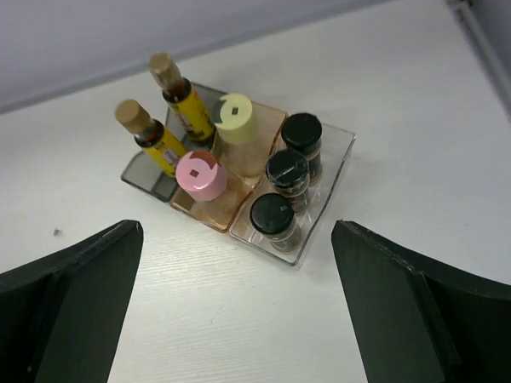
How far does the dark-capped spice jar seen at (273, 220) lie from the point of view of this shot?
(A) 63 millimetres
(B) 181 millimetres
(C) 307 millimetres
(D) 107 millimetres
C
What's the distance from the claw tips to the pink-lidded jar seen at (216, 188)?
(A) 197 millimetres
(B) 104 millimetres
A
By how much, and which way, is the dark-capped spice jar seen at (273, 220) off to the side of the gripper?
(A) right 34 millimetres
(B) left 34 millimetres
A
